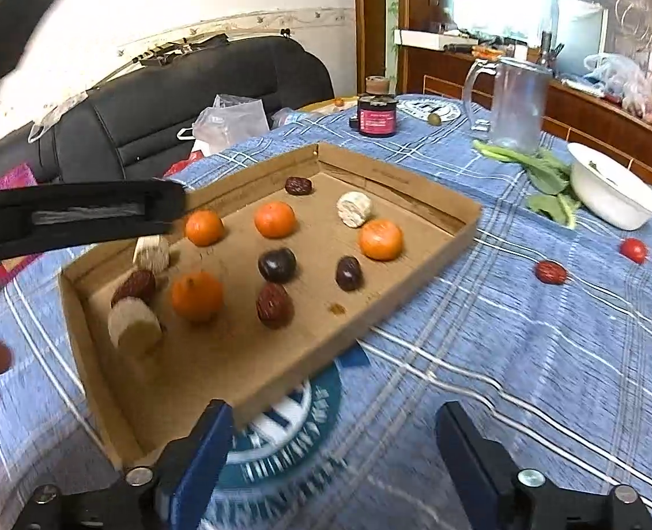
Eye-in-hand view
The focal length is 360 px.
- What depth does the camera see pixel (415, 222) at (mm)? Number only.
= 316
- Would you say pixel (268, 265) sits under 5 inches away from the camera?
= no
